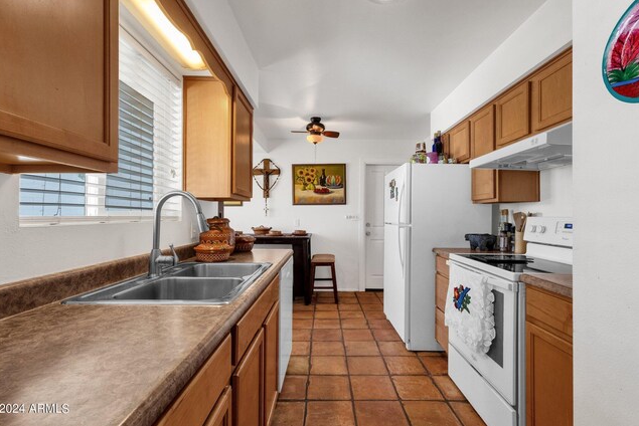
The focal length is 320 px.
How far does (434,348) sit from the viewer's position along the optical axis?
2.77 m

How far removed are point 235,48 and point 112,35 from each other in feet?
4.46

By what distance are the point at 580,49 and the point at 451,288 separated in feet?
5.05

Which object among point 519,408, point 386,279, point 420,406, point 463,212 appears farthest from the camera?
point 386,279

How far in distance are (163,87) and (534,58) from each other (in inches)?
88.6

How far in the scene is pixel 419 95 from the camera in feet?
10.8

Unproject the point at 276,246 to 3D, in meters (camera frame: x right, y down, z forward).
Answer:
(-0.57, 0.44, 4.22)

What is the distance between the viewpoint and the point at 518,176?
2.44 m

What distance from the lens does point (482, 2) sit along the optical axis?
1.86 m

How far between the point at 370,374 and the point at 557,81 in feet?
7.35

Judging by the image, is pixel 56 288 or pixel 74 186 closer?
pixel 56 288

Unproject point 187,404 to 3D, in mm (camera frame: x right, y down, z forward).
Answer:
(-263, 383, 643)

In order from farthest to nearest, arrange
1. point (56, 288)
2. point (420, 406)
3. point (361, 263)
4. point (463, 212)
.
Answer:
point (361, 263), point (463, 212), point (420, 406), point (56, 288)

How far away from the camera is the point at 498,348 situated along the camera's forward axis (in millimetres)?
1694

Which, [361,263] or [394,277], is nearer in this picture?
[394,277]

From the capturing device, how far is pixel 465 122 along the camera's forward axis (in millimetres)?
2968

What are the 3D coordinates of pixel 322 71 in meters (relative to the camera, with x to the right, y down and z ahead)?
(0.03, -1.20, 2.74)

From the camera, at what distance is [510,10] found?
6.34ft

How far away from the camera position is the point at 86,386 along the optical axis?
52cm

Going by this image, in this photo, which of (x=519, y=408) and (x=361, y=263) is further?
(x=361, y=263)

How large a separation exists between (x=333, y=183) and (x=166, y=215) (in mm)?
3210

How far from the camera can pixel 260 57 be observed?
2489 millimetres

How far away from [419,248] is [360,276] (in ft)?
7.18
